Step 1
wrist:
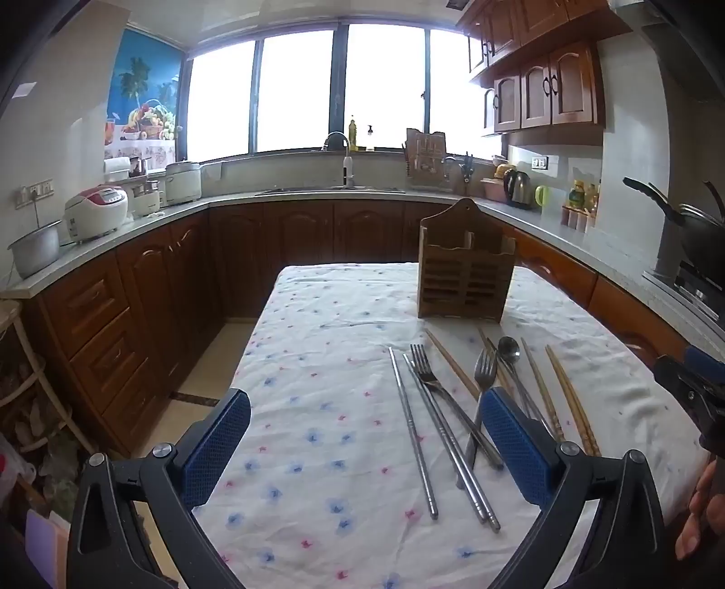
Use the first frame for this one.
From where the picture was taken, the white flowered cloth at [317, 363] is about 33.0 cm away.
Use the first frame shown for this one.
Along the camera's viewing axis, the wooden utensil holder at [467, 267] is 39.0 cm out.
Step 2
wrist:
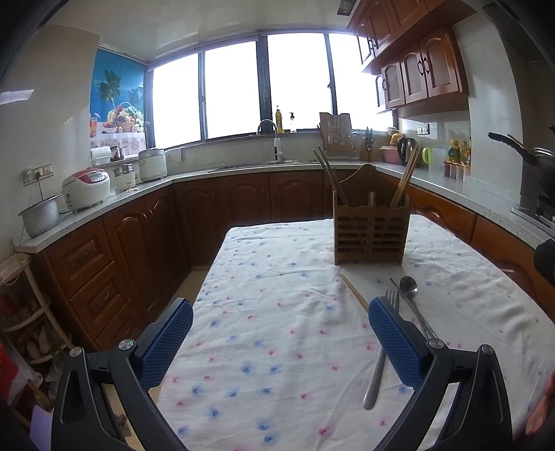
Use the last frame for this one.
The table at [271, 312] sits 29.6 cm from the camera.
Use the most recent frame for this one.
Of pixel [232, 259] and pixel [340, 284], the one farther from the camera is pixel [232, 259].
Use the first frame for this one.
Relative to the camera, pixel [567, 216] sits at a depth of 95.5 cm.
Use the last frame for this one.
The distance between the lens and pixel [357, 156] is 161.4 cm.
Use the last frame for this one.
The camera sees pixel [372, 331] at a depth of 24.0 cm.
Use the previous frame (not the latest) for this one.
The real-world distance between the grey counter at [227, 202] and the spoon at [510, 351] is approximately 146.7 cm.
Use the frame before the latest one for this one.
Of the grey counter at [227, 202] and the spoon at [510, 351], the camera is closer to the spoon.
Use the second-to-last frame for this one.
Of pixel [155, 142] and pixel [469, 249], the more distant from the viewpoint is pixel [155, 142].
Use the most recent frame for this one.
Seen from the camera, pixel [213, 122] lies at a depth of 186.8 cm.
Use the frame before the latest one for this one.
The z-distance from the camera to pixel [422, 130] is 172.9 cm.
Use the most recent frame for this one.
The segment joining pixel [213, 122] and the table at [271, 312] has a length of 212.3 cm.
